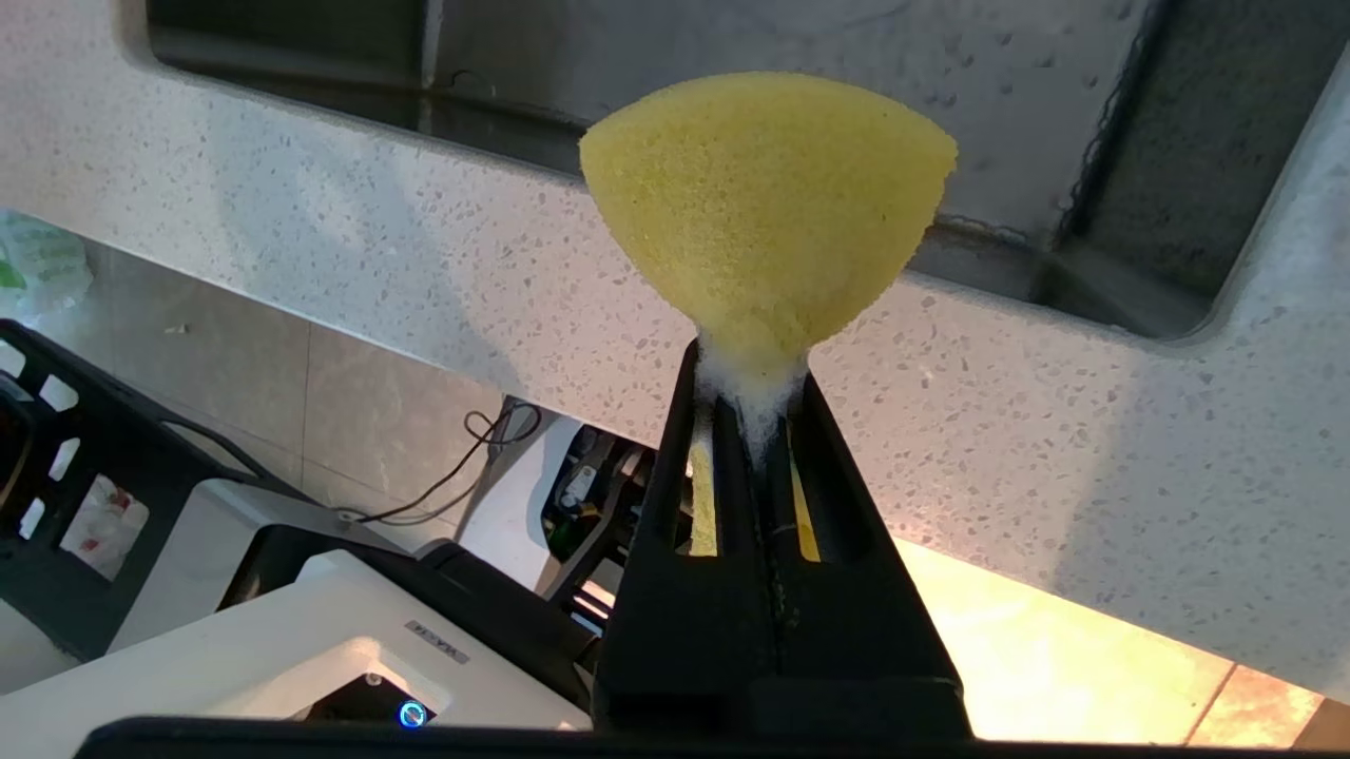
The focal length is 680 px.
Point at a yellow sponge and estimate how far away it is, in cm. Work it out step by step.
Position in the image: (766, 175)
Opposite edges: (683, 83), (878, 294)
Size in pixels = √((878 − 683)² + (294 − 83)²) = 287 px
Physical size ≈ 4.7 cm
Distance from the camera = focal length × physical size / size in pixels = 680 × 4.7 / 287 = 11.1 cm
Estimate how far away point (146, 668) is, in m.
0.271
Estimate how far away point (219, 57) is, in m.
0.384
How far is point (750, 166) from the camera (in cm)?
10.5
